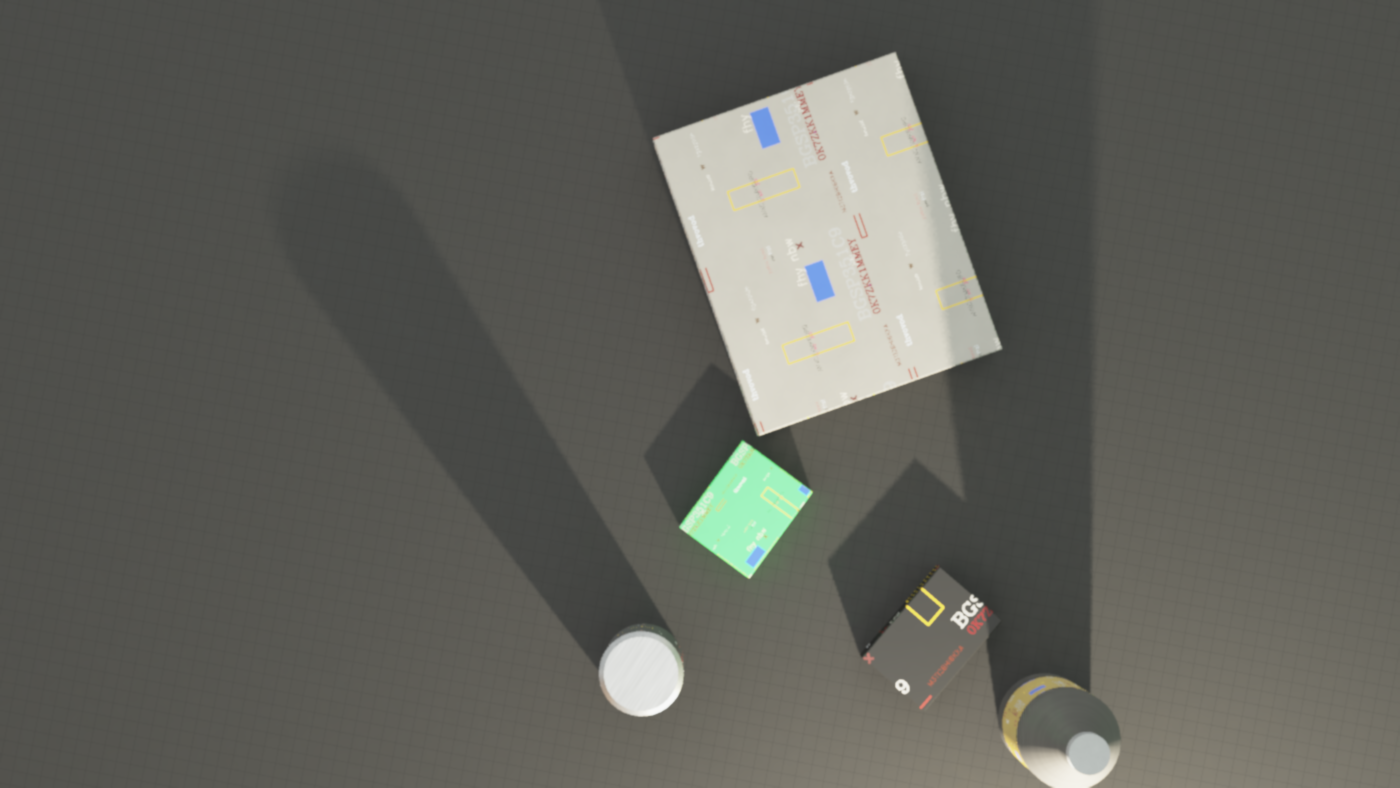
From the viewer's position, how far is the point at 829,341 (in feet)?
8.268

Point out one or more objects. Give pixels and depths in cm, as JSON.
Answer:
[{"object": "can", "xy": [642, 670], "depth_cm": 245.6}]

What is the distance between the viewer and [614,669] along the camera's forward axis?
8.056 ft

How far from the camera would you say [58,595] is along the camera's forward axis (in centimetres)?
257.9

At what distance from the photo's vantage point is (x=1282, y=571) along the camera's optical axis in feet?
8.461

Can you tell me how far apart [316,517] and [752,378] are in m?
0.379

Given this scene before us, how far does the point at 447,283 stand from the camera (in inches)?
101.72

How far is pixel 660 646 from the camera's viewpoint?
245.6 centimetres

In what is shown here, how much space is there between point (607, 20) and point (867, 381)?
1.216 feet

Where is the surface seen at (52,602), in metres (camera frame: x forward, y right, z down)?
(2.579, -0.531, 0.171)

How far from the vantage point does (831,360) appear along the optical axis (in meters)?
2.520

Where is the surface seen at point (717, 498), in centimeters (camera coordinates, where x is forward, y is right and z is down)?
(255.5, 1.4, 8.5)

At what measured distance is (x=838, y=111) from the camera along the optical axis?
2.524 m

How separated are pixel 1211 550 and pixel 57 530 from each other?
0.947 meters

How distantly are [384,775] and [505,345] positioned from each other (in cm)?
36.6
